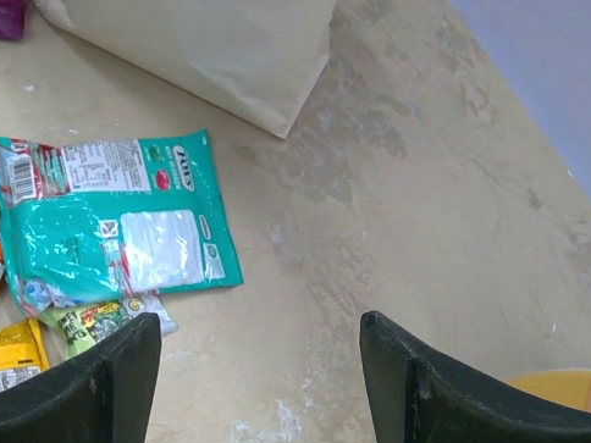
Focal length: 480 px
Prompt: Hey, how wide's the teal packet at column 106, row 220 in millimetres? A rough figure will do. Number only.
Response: 166

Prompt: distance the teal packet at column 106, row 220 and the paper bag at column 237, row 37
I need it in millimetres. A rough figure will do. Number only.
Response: 174

